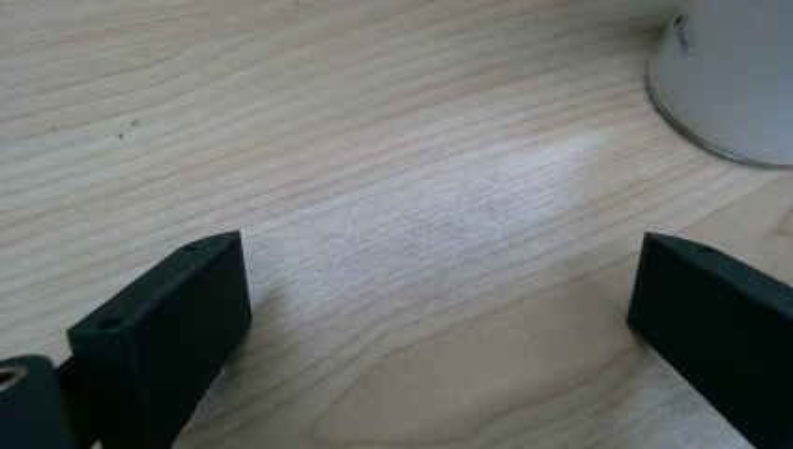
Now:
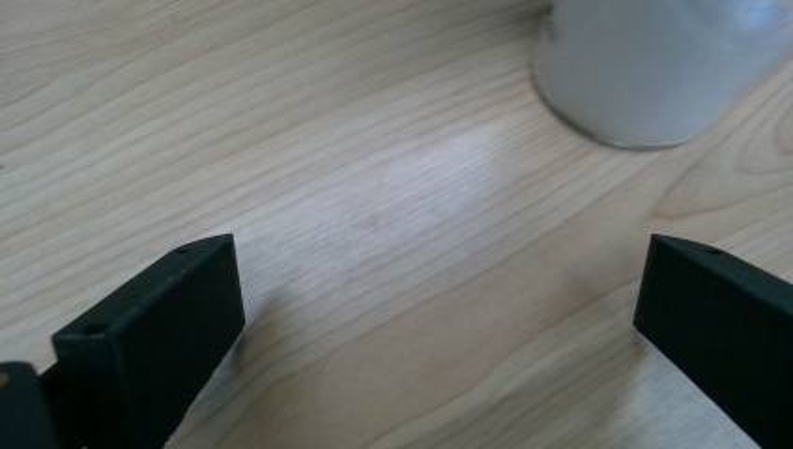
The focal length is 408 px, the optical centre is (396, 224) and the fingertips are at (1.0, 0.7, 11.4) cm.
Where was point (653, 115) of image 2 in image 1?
[773, 129]
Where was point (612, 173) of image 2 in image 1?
[732, 186]
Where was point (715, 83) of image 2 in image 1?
out of view
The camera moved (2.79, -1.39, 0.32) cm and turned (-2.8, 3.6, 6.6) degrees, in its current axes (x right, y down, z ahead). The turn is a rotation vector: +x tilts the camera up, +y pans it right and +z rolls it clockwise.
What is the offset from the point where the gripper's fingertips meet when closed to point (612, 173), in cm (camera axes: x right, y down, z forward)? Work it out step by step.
In image 1: (732, 186)
Lens distortion: small
With the camera's turn undone = (732, 186) rotated by (2.8, -3.6, -6.6) degrees = (686, 133)
Shift in x = 686 − 612 = 74 px
Pixels from centre = 686 − 396 = 290 px
Depth = (focal length × move right − pixels from centre × move ahead) / shift = (408 × 2.79 − 290 × 0.32) / 74 = (1138.32 − 92.8) / 74 = 1045.52 / 74 = 14.1 cm
Right of the camera = (x − centre x) × depth / focal length = (612 − 396) × 14.1 / 408 = 7.5 cm
Down from the camera = (y − centre y) × depth / focal length = (173 − 224) × 14.1 / 408 = -1.8 cm
Offset = (right, down, depth) − fingertips = (7.5, -1.8, 14.1) − (1.0, 0.7, 11.4) = (6.5, -2.5, 2.7) cm
Between the fingers? no
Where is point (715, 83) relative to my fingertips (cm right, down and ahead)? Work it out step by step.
In image 1: out of view, so can't triangulate
Depth ≈ 12.2 cm
Right of the camera ≈ 9.7 cm
Down from the camera ≈ -4.3 cm
Offset = (right, down, depth) − fingertips = (9.7, -4.3, 12.2) − (1.0, 0.7, 11.4) = (8.7, -5.0, 0.8) cm
Between the fingers? no
